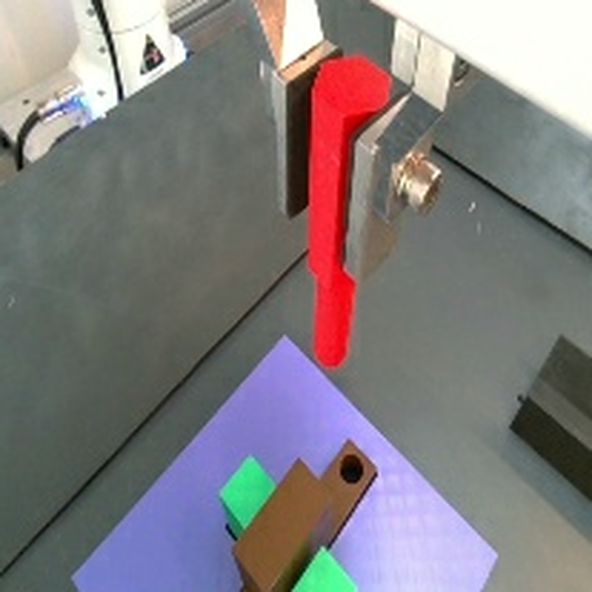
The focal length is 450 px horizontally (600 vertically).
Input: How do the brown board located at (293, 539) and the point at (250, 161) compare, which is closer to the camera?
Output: The brown board located at (293, 539)
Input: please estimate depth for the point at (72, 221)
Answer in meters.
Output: About 0.413 m
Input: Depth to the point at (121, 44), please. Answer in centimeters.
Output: About 54.3 cm
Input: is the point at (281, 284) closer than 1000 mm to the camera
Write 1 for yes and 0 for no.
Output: 1
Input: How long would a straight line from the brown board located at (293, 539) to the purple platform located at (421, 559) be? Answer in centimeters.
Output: About 12.4 cm
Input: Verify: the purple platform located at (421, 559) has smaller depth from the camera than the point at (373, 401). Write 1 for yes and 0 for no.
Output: 1
